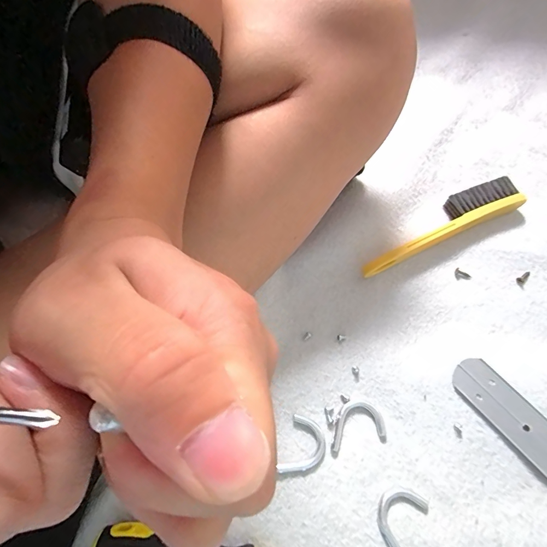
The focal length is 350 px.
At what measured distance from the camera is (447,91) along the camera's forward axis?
385 millimetres

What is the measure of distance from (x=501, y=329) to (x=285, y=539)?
0.795 feet

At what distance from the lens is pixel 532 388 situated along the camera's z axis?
28.4 cm

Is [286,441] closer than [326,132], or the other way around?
[326,132]

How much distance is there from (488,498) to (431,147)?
0.306m

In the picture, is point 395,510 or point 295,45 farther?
point 395,510

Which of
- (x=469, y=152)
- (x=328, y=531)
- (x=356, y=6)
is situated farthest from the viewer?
(x=469, y=152)

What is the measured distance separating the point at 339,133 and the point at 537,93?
11.97 inches

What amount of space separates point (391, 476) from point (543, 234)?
25.9 centimetres

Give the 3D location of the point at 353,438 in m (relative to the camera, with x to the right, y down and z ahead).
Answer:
(0.062, 0.128, 0.275)

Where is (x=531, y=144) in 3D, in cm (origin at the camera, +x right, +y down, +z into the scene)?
(26.5, -13.2, 36.1)

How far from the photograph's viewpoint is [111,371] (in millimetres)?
64

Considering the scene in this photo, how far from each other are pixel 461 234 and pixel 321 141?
18.2cm

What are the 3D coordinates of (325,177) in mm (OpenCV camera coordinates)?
(35, -65, 238)

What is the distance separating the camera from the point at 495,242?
0.329 meters

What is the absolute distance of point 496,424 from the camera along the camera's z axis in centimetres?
27.6

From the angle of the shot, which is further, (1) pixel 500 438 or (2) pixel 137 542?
(1) pixel 500 438

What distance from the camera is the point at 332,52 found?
0.706 feet

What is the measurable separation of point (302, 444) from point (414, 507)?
9.0 cm

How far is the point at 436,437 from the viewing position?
0.275 m

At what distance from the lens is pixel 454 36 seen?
40.7 centimetres

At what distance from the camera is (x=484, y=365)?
292mm

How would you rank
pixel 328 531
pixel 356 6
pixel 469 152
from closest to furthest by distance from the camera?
pixel 356 6 < pixel 328 531 < pixel 469 152
